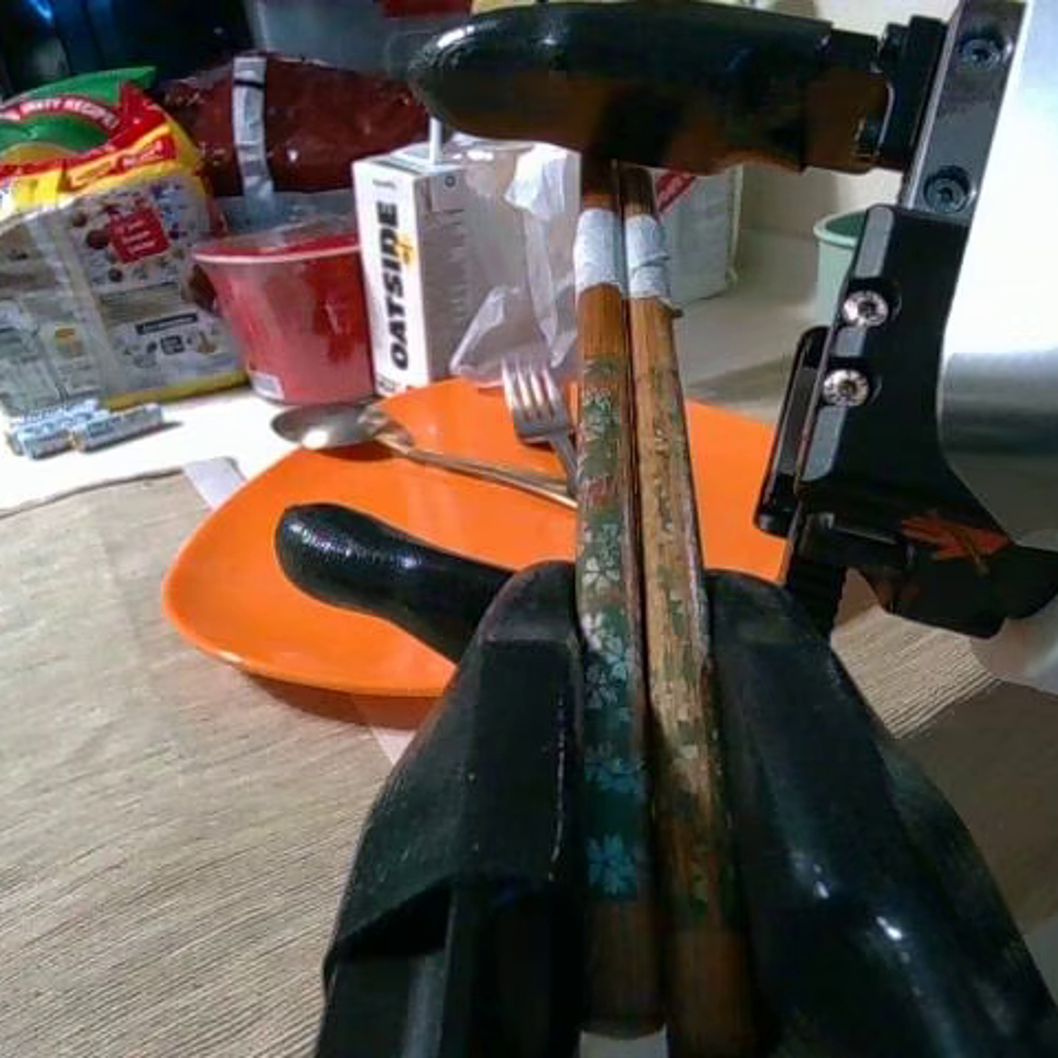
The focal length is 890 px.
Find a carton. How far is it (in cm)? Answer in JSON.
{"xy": [422, 252], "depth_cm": 41.7}
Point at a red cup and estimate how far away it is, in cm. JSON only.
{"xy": [287, 305], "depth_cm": 45.9}
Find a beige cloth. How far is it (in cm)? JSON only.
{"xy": [45, 730], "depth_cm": 26.0}
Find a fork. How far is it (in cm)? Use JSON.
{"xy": [543, 406], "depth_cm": 41.6}
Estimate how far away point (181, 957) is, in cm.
18.8
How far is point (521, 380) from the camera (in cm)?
42.5
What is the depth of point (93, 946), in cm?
19.2
